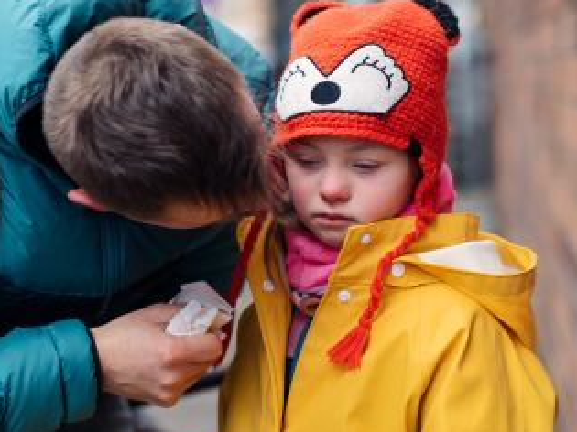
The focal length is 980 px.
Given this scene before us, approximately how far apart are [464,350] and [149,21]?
70 centimetres

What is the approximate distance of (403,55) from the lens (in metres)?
1.68

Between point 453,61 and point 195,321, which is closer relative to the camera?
point 195,321

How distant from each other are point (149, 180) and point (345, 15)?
0.59 m

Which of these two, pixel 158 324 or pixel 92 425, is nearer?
pixel 158 324

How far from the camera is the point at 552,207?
4.37 meters

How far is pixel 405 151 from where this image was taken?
173 centimetres

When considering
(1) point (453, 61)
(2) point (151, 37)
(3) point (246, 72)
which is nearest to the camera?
(2) point (151, 37)

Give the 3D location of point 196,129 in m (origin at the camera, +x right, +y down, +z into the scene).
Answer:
(-0.13, -0.12, 1.33)

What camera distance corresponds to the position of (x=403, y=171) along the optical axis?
1.73m

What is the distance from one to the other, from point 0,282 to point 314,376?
555 mm

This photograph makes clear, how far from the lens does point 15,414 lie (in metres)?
1.53

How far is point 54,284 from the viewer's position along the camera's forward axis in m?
1.62

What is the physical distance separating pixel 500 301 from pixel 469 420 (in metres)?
0.22

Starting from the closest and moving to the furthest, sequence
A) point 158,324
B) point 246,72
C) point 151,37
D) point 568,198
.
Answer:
1. point 151,37
2. point 158,324
3. point 246,72
4. point 568,198

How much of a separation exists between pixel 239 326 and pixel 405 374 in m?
0.43

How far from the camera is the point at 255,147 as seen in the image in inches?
55.6

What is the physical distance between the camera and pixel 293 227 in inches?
71.9

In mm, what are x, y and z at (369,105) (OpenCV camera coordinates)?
(134, -185, 1639)

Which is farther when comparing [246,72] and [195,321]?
[246,72]

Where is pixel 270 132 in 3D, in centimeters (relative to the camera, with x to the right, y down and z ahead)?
(-3, -15, 174)

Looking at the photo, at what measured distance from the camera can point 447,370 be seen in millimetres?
1541

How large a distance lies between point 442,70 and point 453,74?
957cm
